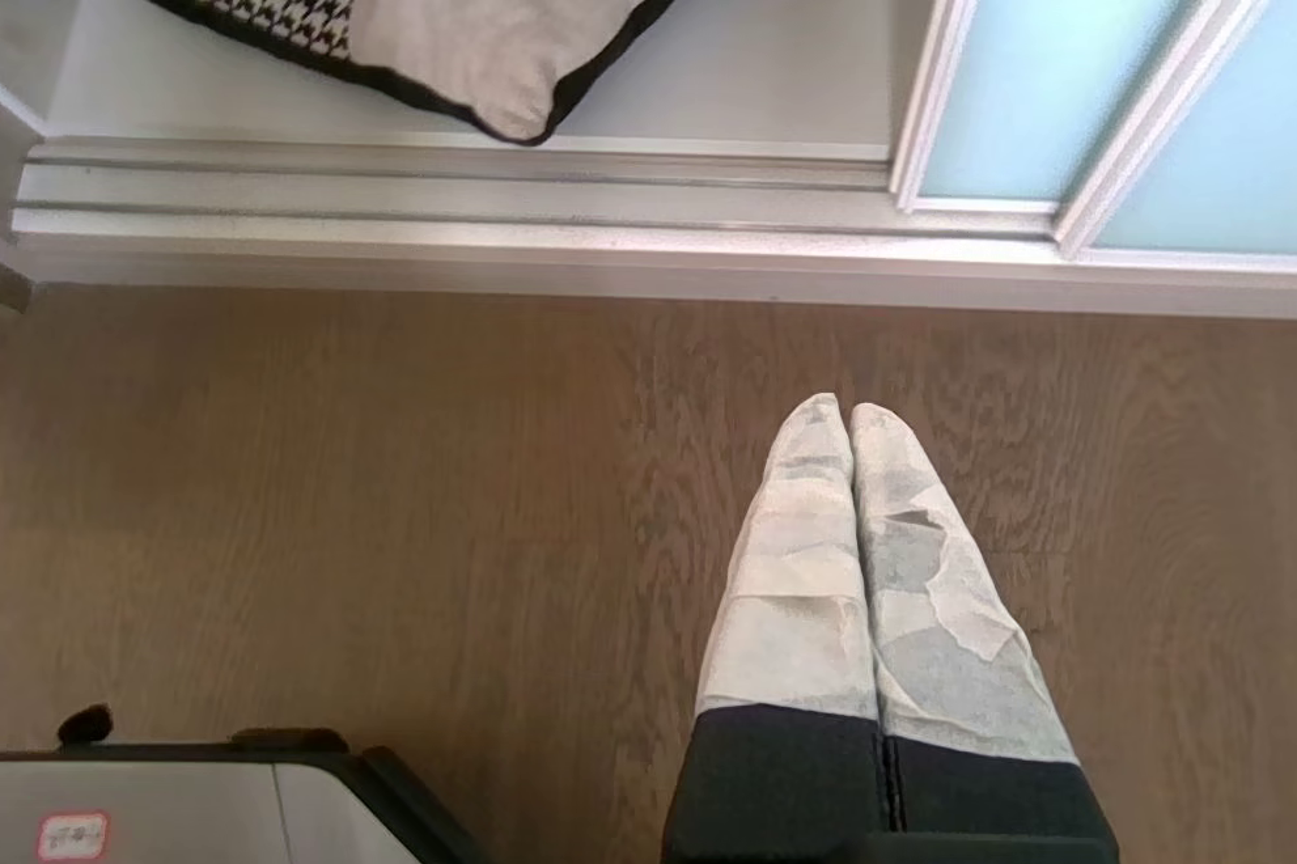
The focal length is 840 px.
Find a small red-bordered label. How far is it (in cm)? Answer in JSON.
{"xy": [71, 829], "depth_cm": 41.6}
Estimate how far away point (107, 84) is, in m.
0.74
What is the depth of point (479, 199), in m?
0.72
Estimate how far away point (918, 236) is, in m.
0.72
